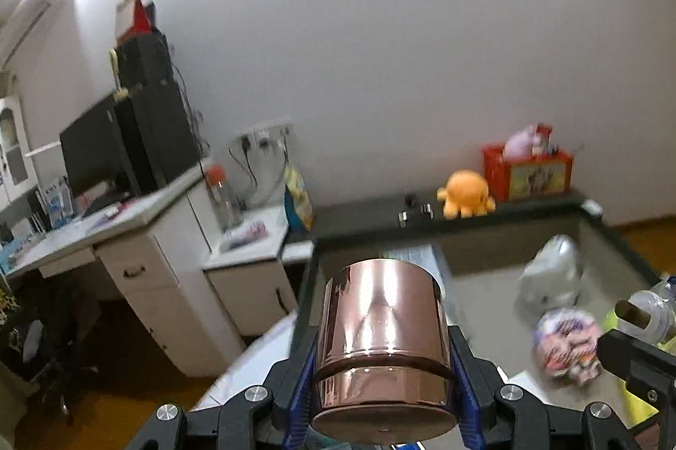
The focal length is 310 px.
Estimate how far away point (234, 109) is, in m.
1.022
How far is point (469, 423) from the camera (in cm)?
7.0
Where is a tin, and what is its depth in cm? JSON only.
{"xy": [383, 350], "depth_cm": 7.6}
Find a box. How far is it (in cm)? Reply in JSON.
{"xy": [625, 249], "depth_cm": 20.6}
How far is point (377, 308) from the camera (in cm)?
8.7
